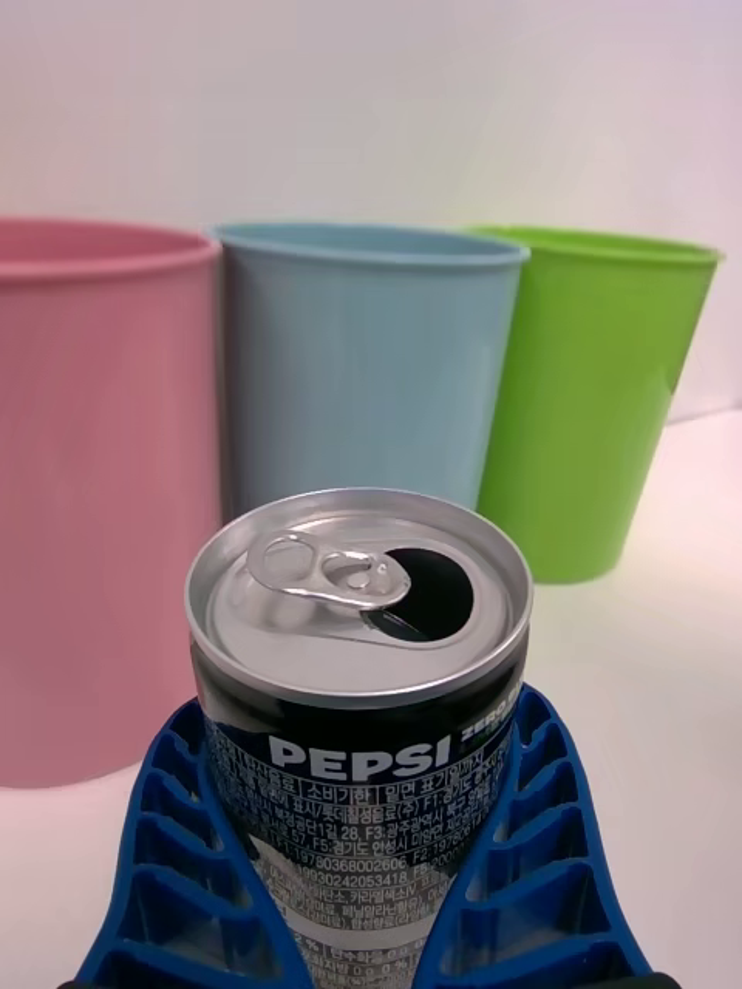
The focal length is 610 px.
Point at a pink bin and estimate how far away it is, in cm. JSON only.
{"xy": [93, 496], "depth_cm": 21.7}
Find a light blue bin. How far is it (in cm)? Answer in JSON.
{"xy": [365, 373], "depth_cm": 27.0}
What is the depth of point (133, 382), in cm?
21.1
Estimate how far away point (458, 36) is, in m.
0.380
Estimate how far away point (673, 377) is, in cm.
37.8
